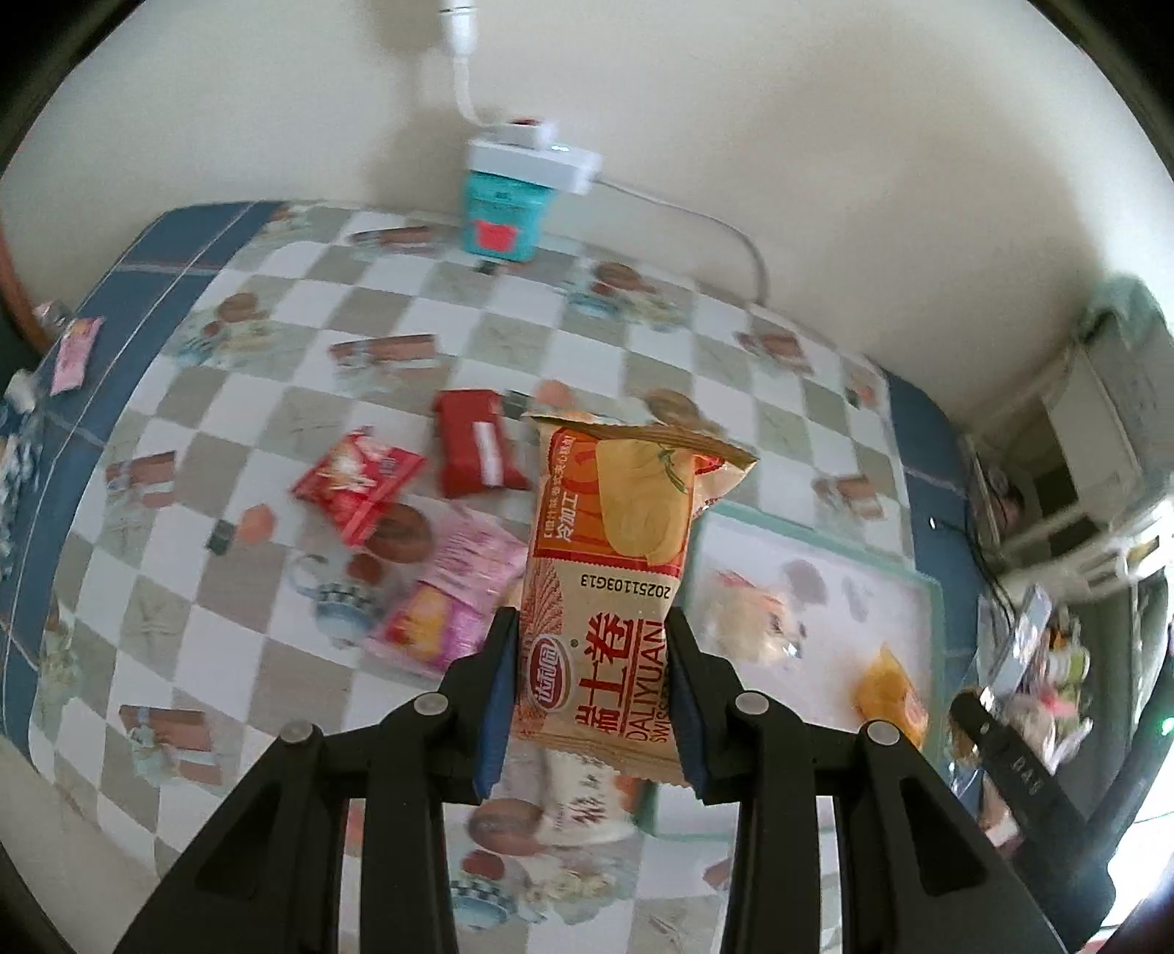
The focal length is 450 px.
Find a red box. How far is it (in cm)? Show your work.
Location: (478, 452)
Edge pixels: (437, 446), (507, 436)
Apparent size = √((507 - 437)² + (446 - 436)²) = 71 px
Actual size ≈ 4.8 cm
Distance = focal length · actual size / apparent size = 450 · 4.8 / 71 = 30.4 cm
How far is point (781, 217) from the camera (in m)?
0.380
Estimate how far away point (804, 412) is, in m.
0.426
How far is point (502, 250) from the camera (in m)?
0.398
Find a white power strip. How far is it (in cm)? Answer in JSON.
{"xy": [528, 161], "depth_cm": 31.2}
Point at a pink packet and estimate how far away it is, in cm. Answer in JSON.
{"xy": [456, 588], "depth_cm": 24.1}
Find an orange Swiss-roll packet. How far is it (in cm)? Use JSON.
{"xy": [613, 588], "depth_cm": 10.1}
